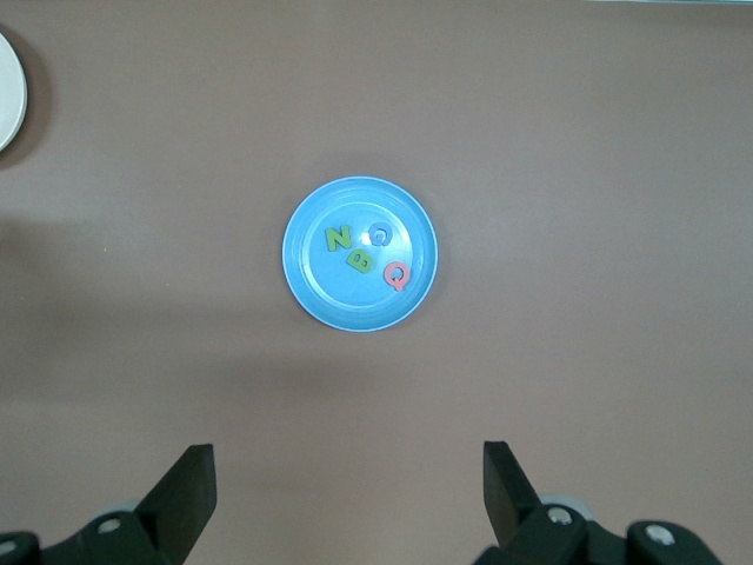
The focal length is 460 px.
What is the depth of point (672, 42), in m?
0.590
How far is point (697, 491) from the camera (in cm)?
61.9
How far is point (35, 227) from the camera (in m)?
0.606
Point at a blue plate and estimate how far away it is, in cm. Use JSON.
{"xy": [319, 294], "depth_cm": 59.9}
